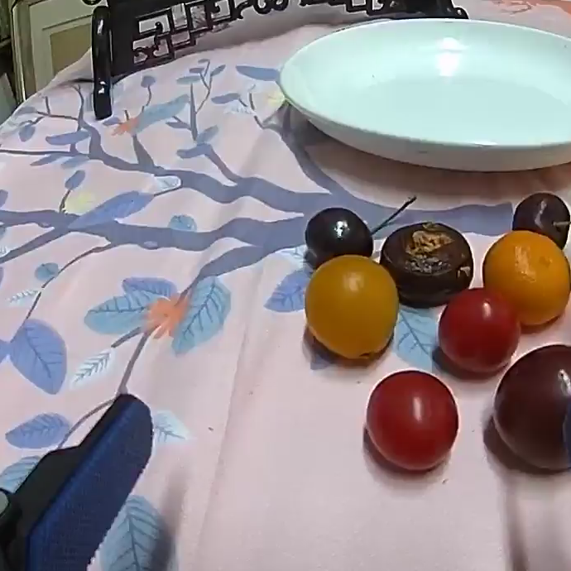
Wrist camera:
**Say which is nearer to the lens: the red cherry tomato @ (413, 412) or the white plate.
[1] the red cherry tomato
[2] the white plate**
1

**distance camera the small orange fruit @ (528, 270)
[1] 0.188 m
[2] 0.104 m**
1

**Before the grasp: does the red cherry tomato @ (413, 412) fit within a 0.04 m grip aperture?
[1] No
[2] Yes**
2

